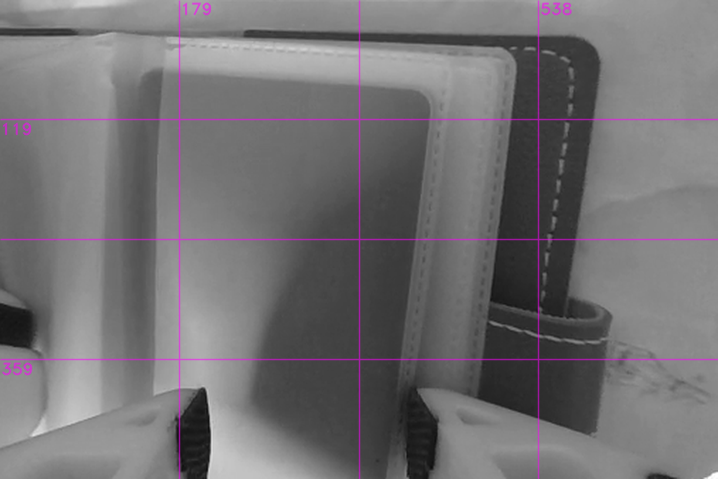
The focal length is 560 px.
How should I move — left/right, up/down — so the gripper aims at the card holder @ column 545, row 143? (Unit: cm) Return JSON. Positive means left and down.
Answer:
{"left_cm": -3.5, "down_cm": -4.5}
